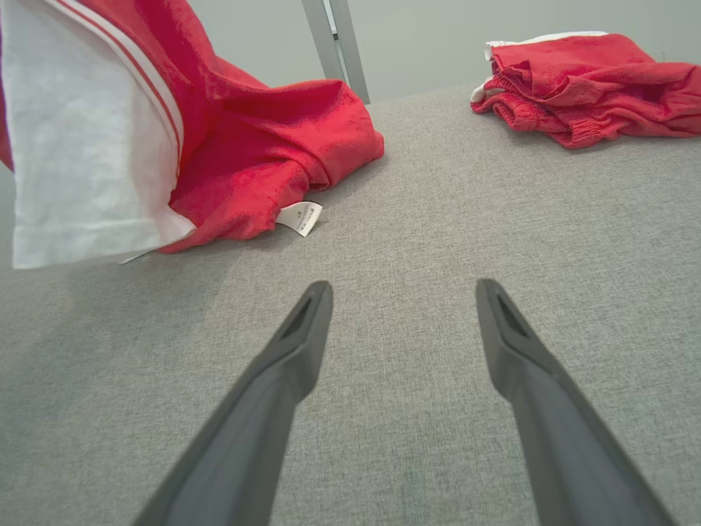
For this image, determine the depth of the garment located at 266,153. (Unit: mm) Format: JSON
=> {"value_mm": 272}
What's the distance to the white sleeve located at 83,146 from the camera position? (Unit: mm) Format: JSON
=> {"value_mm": 193}
The spot at 486,161 — depth? (Unit: mm) Format: JSON
=> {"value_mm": 281}
i need the depth for the spot at 485,212
(Unit: mm) Format: JSON
=> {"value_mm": 240}
Distance of the spot at 49,435 from camera < 100 millimetres? Format: JSON
=> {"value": false}
Work out which of the spot at 470,258 and the spot at 580,155 is closer to the camera. Format: JSON
=> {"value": "spot at 470,258"}
the depth at the spot at 656,248? (Unit: mm) Format: JSON
=> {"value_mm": 188}
Estimate depth: the spot at 408,136. (Unit: mm) Format: JSON
=> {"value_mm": 342}
